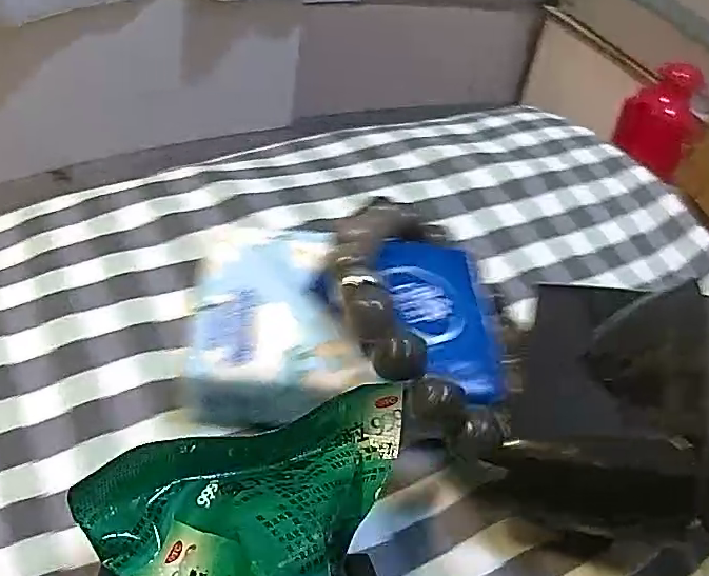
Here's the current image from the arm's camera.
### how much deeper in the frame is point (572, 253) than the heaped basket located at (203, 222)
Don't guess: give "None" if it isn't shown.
None

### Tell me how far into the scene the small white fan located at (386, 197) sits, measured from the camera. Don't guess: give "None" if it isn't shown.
None

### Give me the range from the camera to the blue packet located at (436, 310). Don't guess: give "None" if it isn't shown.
157 millimetres.

